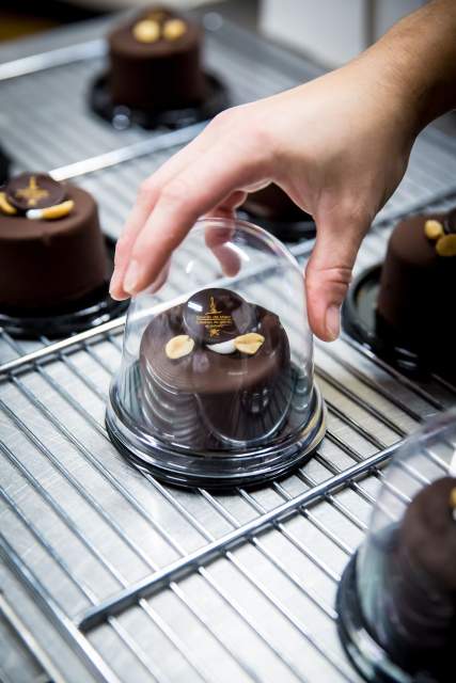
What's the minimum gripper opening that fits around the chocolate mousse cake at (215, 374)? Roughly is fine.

That'd be about 7 centimeters.

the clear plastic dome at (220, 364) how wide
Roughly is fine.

roughly 11 centimeters

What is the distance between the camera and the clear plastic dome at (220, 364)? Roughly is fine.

I'd say 61 centimeters.

